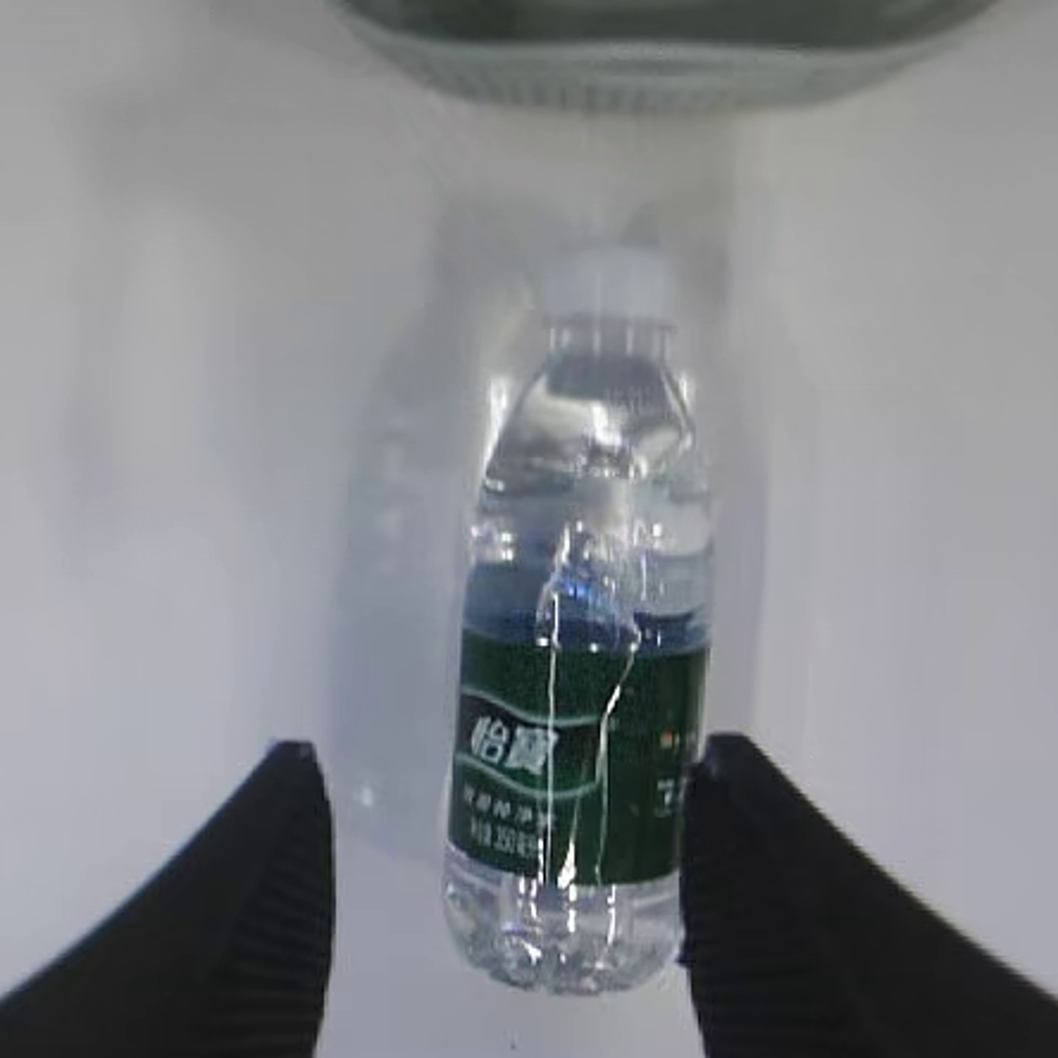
Q: With the bottle at 587,601 in the right hand and the white cap at 613,279 in the left, each pinched across its width, which hand has the smaller gap between its fingers, left arm or right arm?
A: Left arm
Q: If a lidar swept both from the same distance, which of the white cap at 613,279 or the bottle at 587,601 would it hit with more beams?
A: The bottle
